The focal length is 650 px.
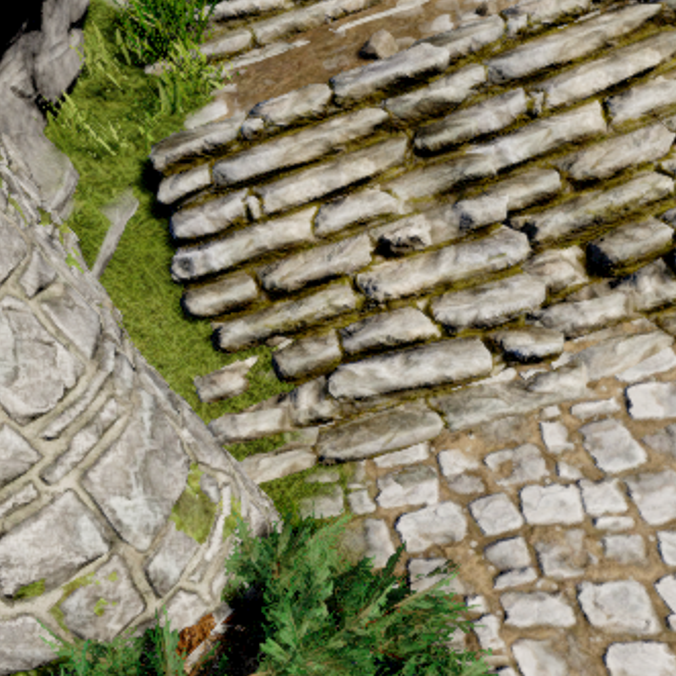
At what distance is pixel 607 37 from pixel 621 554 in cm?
414

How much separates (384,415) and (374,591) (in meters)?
1.79

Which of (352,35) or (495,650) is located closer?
(495,650)

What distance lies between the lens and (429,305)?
506 cm

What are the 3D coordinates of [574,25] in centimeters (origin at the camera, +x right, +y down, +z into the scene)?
(189, -252, 597)

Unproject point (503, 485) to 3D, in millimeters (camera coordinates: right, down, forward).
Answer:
(1026, 954, 4235)

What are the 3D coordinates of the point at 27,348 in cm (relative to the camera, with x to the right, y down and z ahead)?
(-135, 5, 269)

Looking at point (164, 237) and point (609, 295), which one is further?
point (164, 237)

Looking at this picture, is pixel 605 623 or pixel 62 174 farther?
pixel 62 174

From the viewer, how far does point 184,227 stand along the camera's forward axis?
5.40m

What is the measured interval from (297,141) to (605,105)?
2414 millimetres

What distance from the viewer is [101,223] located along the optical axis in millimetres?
5572

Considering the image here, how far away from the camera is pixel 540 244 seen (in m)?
5.22

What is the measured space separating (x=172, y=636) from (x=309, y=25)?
19.9 ft

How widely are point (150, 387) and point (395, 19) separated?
4.90 metres

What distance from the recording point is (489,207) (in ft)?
16.9

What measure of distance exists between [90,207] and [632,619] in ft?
16.6

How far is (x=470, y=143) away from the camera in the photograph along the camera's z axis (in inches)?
223

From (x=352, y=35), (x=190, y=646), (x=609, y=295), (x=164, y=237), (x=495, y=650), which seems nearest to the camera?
(x=190, y=646)

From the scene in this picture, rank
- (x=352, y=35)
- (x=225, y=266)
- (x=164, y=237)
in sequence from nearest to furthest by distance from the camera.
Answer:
(x=225, y=266)
(x=164, y=237)
(x=352, y=35)

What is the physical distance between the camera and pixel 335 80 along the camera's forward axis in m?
5.92

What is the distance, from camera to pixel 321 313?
498 centimetres

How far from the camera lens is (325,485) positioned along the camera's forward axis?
4.49 meters
